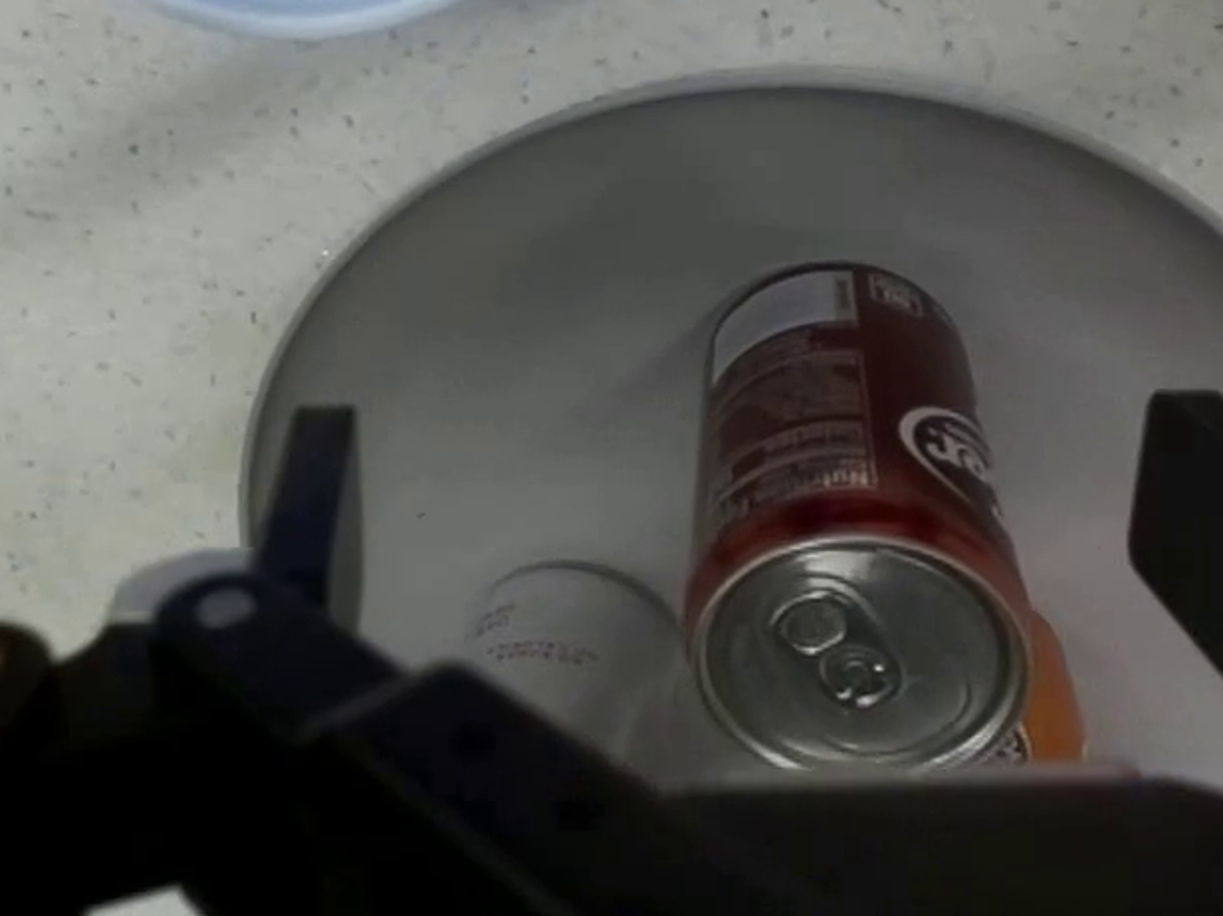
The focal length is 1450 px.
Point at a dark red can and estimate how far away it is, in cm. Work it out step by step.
Location: (851, 429)
Endpoints: (684, 594), (995, 493)
Span in pixels = sqrt((995 - 684)**2 + (594 - 493)**2) = 327 px
Actual span ~ 5.6 cm
Depth = focal length * actual span / span in pixels = 1450 * 5.6 / 327 = 24.8 cm
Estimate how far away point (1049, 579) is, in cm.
34.3
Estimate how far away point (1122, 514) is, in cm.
33.1
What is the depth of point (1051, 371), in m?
0.32
